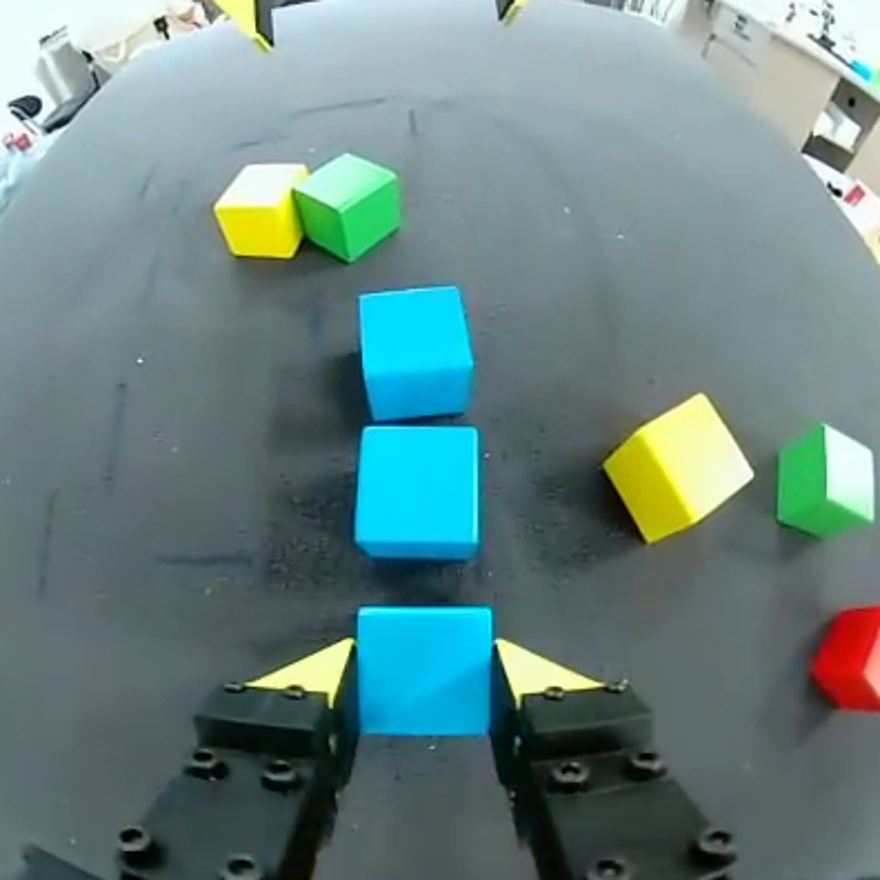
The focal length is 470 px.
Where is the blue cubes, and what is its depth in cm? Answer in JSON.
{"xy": [418, 490], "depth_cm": 11.4}
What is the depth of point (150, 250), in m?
0.185
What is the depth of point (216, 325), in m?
0.167
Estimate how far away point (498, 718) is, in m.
0.089
